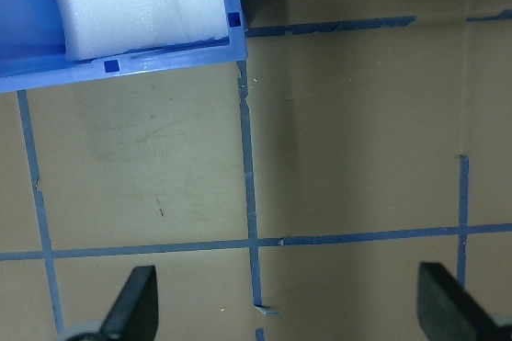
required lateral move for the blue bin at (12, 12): left
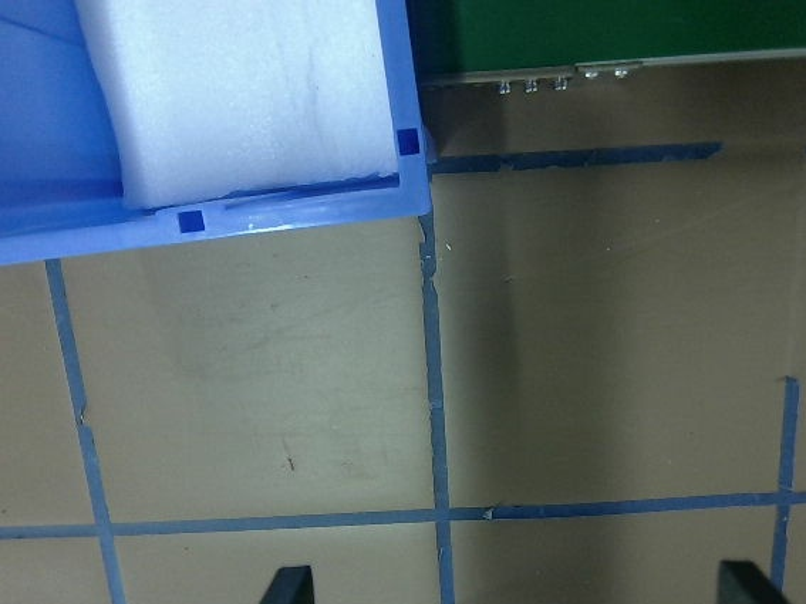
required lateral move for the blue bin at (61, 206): left
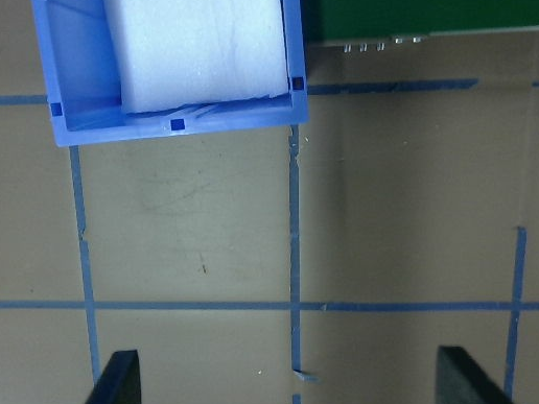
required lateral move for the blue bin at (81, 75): left
